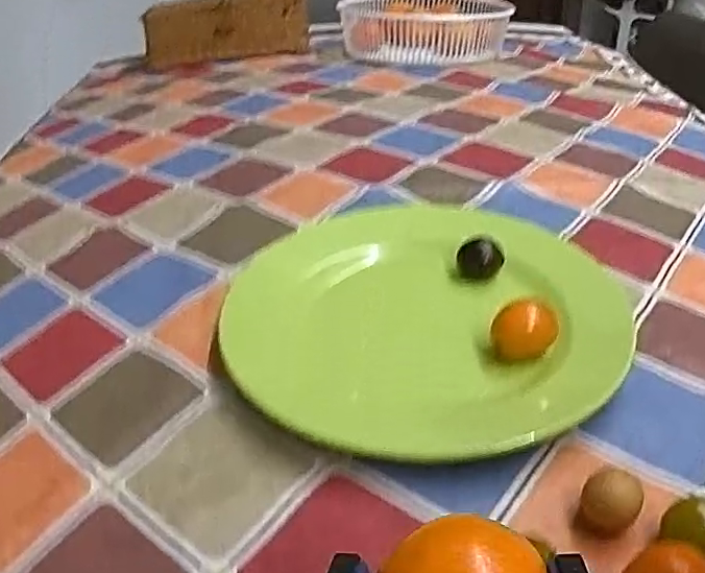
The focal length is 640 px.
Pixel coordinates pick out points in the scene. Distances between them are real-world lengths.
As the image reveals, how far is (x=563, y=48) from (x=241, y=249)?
2.558 ft

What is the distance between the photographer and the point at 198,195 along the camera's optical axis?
52.2cm

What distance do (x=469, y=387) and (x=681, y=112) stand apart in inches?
23.44

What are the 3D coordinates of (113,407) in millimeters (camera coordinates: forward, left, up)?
(315, 126, -58)

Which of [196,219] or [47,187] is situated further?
[47,187]

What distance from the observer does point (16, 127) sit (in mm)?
1640

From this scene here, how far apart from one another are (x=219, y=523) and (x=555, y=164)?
0.433m

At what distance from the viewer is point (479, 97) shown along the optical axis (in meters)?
0.721

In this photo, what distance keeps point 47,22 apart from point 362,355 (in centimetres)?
195.9

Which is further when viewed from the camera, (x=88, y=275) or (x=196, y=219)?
(x=196, y=219)

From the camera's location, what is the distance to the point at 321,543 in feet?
0.785

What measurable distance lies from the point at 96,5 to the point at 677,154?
180.5cm

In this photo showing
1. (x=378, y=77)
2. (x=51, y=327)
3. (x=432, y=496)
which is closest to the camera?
(x=432, y=496)

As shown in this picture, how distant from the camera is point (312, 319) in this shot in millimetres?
354

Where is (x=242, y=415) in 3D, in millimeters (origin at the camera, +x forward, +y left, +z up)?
(303, 54, -61)

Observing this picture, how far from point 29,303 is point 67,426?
0.467ft

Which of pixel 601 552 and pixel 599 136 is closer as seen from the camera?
pixel 601 552

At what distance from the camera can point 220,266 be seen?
42.2 centimetres

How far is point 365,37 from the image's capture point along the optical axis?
88.4 cm

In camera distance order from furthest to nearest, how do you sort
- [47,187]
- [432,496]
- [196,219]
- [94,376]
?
[47,187] > [196,219] > [94,376] > [432,496]

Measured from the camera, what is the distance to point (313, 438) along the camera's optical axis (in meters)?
0.263

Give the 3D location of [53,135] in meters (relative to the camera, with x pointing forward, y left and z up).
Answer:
(0.741, 0.380, 0.204)

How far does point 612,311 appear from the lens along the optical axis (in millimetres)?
328
